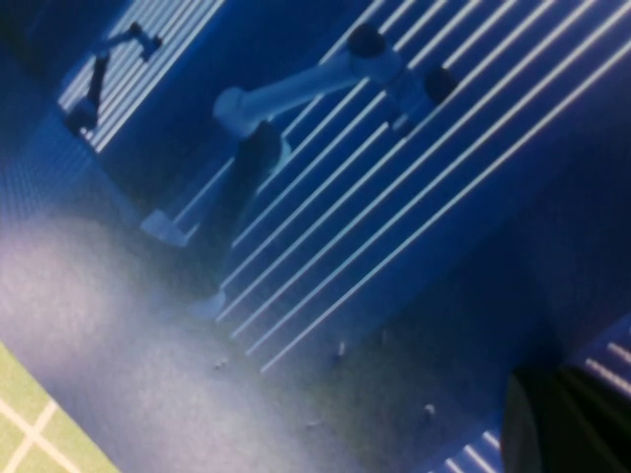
From the look of it, the spot at pixel [575, 32] is 0.11 meters from the camera.
Along the camera's viewing axis, the spot at pixel [492, 25] is 0.11 meters out.
The distance of the spot at pixel [575, 32] from the spot at pixel [300, 154] is about 0.06 meters.
The distance between the camera and the spot at pixel [585, 22] comes out to 0.11 meters.
In this image, the depth of the spot at pixel [300, 154] is roughly 0.12 meters.
From where the picture was taken, the spot at pixel [294, 215] is about 0.12 meters away.
The distance between the lens and the spot at pixel [505, 58] is 0.11 meters.
